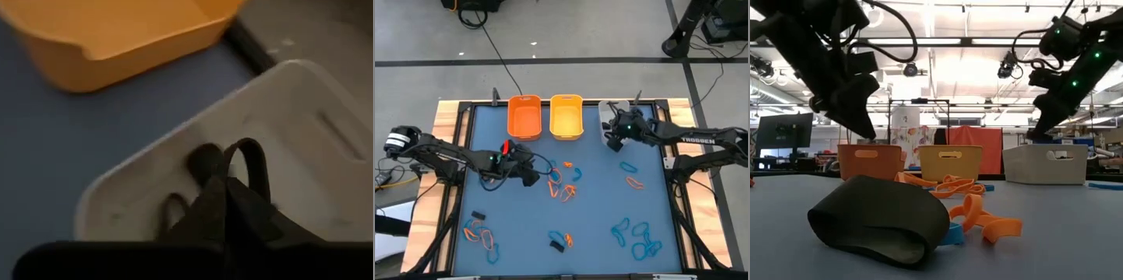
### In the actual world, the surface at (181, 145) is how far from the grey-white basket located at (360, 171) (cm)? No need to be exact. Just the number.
15

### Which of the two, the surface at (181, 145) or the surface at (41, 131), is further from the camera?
surface at (41, 131)

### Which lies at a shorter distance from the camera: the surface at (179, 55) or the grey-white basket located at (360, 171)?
grey-white basket located at (360, 171)

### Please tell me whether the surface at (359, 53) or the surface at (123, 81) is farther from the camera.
surface at (359, 53)

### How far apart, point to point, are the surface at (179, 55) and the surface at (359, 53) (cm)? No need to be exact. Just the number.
199

